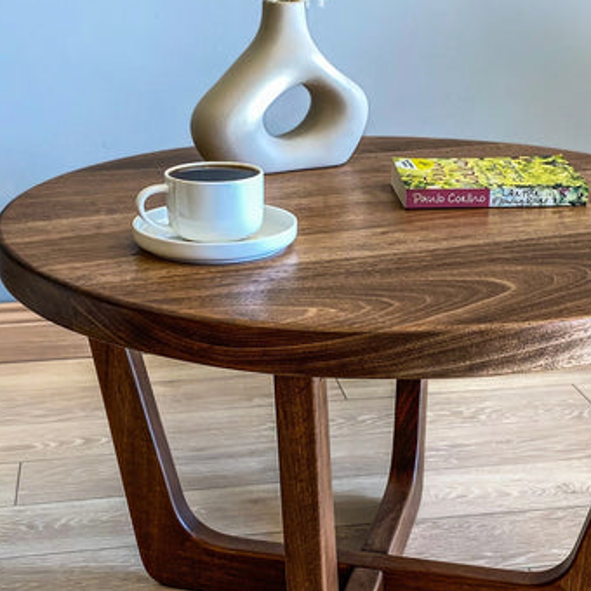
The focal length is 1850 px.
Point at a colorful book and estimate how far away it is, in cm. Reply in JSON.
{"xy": [487, 181], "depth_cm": 182.2}
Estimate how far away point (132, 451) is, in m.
1.95
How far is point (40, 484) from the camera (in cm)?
224.3
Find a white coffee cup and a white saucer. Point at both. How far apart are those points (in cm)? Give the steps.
White coffee cup: at (209, 200), depth: about 162.7 cm
White saucer: at (221, 249), depth: about 163.1 cm
Difference across the image: about 4.4 cm
Depth difference = 163.1 - 162.7 = 0.4 cm
Straight-line distance = sqrt(difference across the image^2 + depth difference^2) = sqrt(4.4^2 + 0.4^2) = 4.4 cm
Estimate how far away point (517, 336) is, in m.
1.49
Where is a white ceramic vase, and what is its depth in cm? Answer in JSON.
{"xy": [265, 87], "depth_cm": 189.3}
